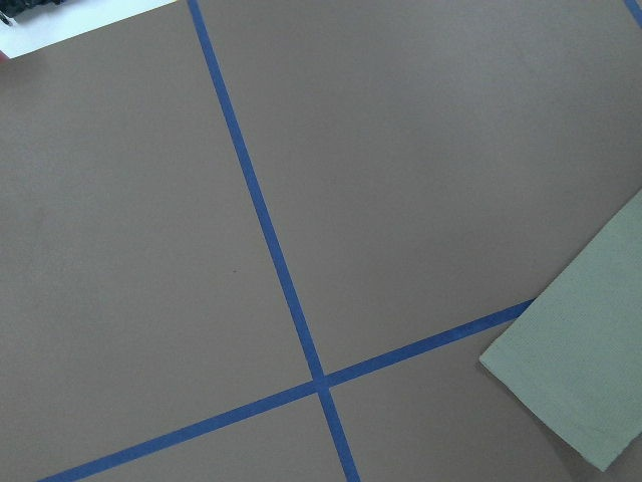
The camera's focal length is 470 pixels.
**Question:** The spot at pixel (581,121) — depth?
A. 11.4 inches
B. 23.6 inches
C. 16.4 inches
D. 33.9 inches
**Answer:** C

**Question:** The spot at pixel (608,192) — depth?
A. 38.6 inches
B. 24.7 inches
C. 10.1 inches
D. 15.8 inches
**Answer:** D

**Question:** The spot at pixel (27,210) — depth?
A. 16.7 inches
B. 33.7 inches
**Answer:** A

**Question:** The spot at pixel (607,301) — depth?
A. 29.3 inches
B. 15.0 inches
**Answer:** B

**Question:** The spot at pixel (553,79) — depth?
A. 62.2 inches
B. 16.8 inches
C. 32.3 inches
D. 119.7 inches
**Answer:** B

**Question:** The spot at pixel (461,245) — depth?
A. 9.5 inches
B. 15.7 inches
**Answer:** B

